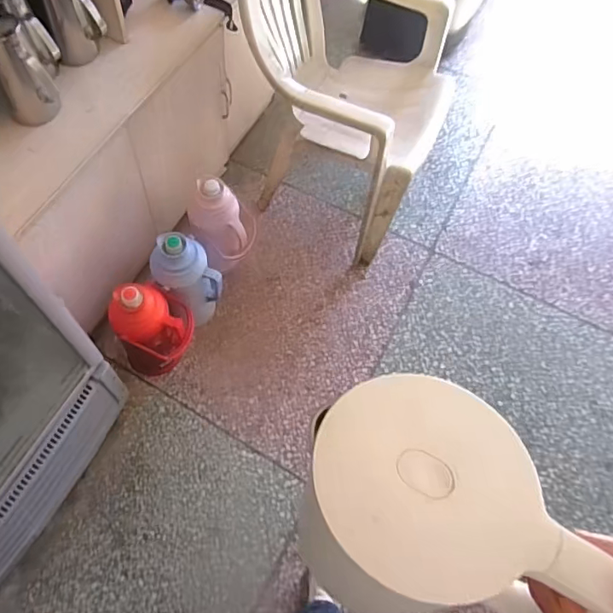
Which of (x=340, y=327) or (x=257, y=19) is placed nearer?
(x=257, y=19)

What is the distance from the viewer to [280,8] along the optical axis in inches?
49.51

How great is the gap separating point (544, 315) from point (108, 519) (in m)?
1.37

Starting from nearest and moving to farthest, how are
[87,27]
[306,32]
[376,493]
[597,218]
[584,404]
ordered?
[376,493] < [87,27] < [306,32] < [584,404] < [597,218]

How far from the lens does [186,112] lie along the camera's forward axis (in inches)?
50.15

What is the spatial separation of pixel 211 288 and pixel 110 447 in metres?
0.51

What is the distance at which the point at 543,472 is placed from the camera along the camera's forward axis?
4.750ft

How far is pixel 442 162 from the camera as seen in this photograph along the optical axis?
6.056 ft

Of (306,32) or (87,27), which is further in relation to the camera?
(306,32)

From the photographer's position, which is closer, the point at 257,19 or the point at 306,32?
the point at 257,19

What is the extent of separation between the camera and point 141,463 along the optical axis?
1.29 meters

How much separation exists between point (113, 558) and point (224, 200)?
0.94 m

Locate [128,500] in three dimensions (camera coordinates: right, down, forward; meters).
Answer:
(-0.462, 0.495, 1.246)

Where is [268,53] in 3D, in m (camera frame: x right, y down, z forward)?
(-0.090, -0.581, 1.106)

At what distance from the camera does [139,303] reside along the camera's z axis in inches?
44.44

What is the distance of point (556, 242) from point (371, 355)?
74.7cm

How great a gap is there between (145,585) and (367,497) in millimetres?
1092

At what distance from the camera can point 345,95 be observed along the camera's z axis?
1.48 meters

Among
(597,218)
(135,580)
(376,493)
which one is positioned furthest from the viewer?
(597,218)

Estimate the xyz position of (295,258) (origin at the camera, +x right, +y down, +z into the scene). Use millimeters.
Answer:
(-46, -158, 1603)

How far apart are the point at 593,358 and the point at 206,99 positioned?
1.32 m

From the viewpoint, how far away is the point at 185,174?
143.7 centimetres

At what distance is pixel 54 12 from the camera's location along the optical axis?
99.7cm
